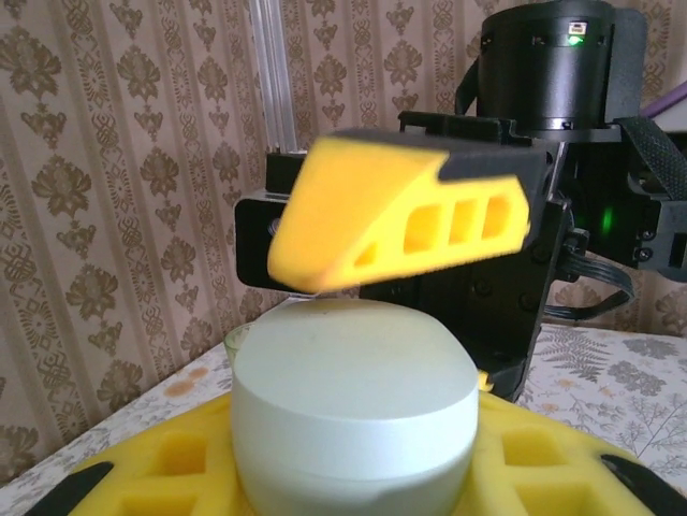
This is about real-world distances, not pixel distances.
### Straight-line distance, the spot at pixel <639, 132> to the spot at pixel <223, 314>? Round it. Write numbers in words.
sixty-eight centimetres

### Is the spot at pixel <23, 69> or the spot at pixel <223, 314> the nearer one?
the spot at pixel <23, 69>

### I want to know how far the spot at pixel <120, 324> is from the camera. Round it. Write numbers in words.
fifty-seven centimetres

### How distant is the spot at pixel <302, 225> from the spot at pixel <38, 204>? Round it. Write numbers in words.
fifty-three centimetres

